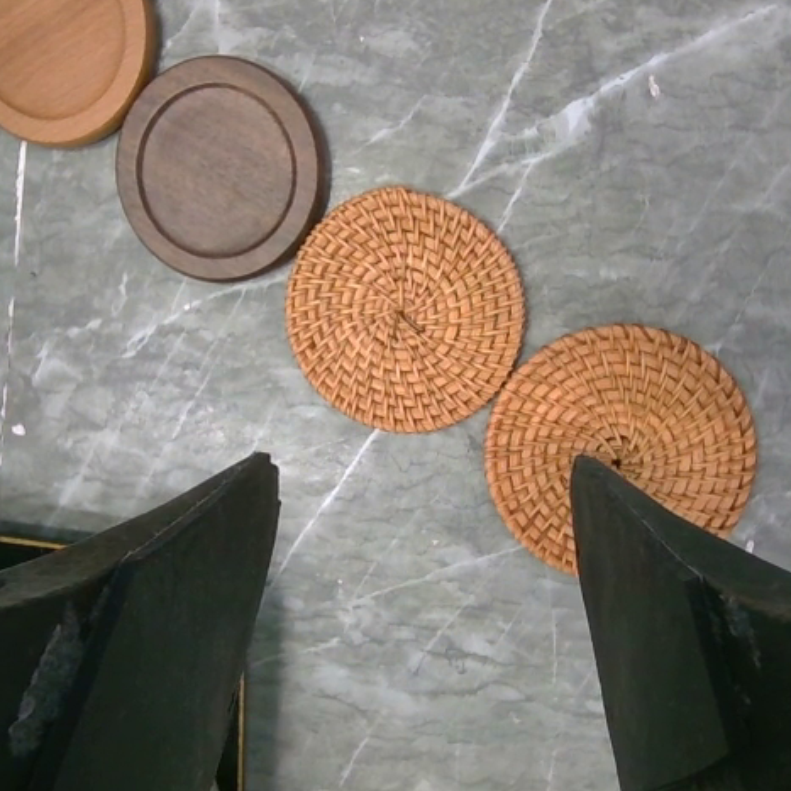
With the camera held level facing north, which way from centre lies the brown coaster at pixel (x=634, y=398), west or east?
East.

Say the wooden coaster at pixel (x=221, y=153) is blown rightward. Does it drift toward the middle or the edge of the image?
The middle.

